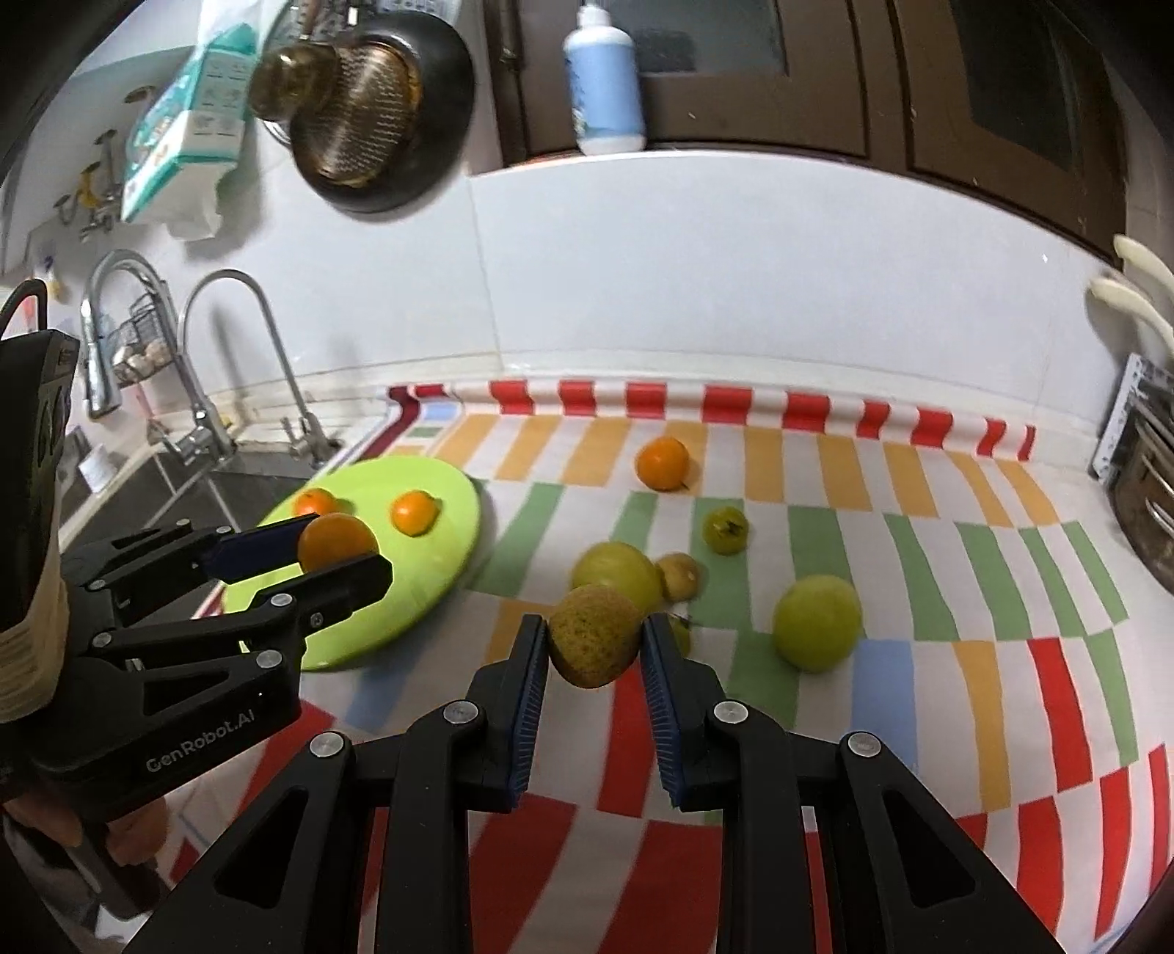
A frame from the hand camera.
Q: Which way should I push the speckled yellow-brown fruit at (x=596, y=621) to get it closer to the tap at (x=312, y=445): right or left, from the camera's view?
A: left
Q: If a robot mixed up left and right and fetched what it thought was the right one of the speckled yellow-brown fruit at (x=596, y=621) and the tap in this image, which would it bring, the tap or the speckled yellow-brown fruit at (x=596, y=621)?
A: the tap
